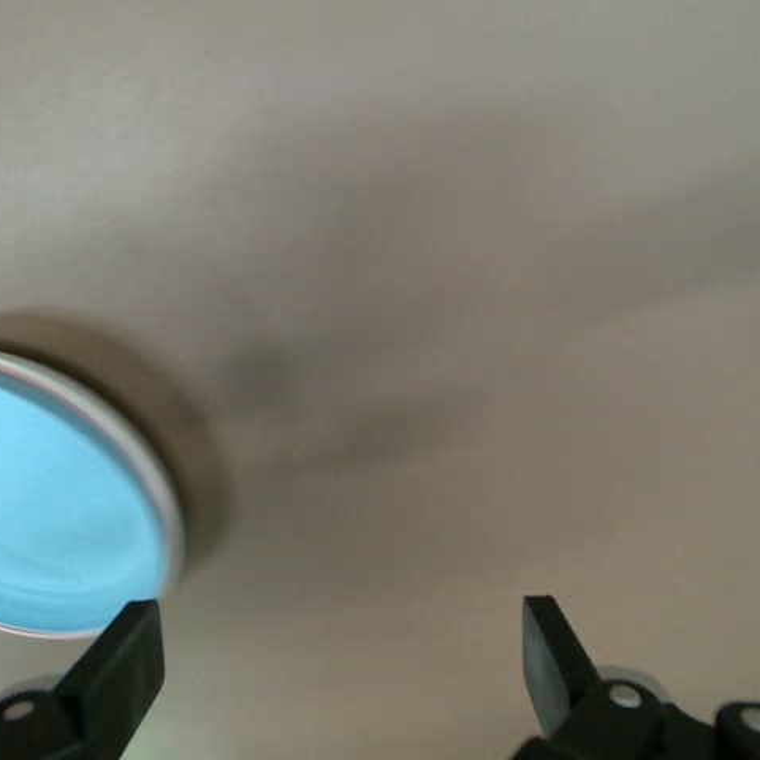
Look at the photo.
Operator: What lateral offset separates the light blue plate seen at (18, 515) from the gripper's fingertips, in centimeters? Round it.
Robot: left by 20
Operator: How far forward is the light blue plate, measured from the fingertips along where the gripper points, in centimeters? Round it.
Robot: 18
